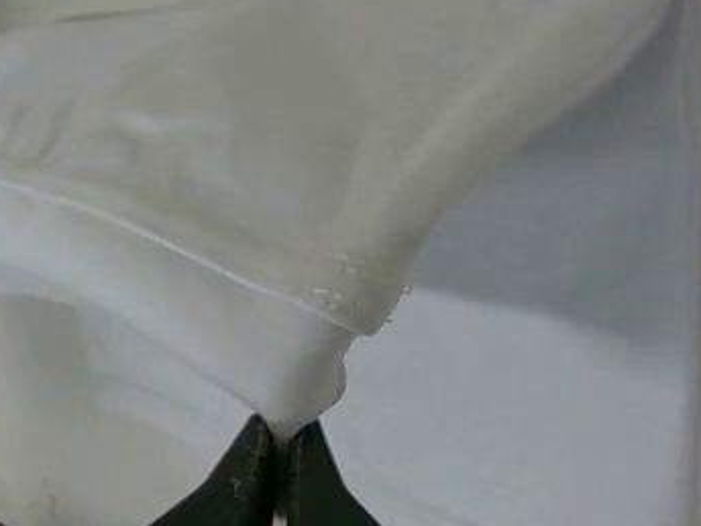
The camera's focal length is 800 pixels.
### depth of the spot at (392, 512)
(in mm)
313 millimetres

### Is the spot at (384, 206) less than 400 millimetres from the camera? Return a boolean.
True

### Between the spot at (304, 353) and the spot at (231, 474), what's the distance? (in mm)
39 millimetres

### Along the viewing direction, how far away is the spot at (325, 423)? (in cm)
32.2 centimetres

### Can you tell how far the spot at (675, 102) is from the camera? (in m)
0.190 metres

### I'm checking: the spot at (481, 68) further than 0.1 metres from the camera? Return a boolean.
True

